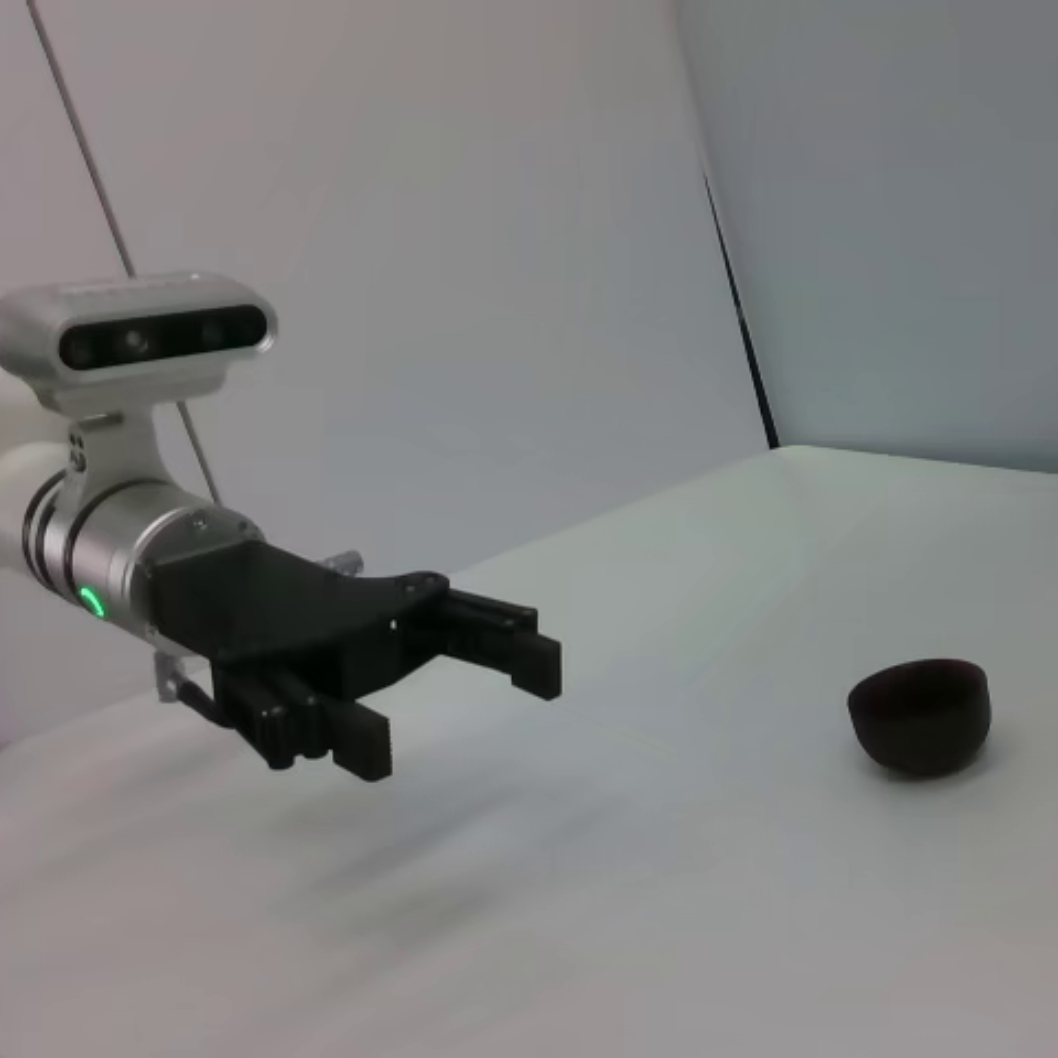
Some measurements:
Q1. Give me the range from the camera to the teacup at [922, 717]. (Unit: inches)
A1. About 18.5 in.

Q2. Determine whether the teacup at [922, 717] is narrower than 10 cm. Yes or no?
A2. Yes

